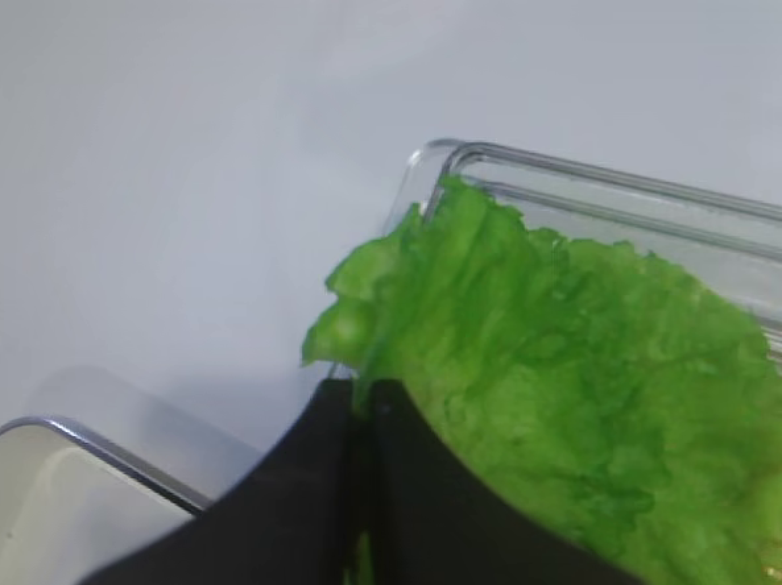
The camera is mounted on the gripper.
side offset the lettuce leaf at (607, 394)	6.5 cm right.
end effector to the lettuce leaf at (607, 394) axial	4.4 cm.
